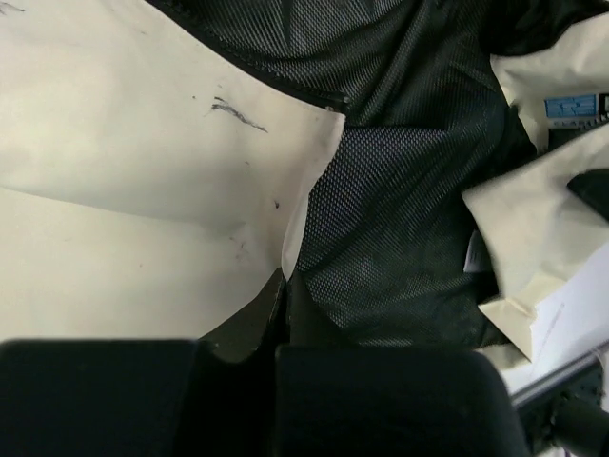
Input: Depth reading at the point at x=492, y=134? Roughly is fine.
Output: 11 inches
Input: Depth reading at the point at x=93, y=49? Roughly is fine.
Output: 7 inches
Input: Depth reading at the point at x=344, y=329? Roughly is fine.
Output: 11 inches
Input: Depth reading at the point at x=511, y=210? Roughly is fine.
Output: 11 inches
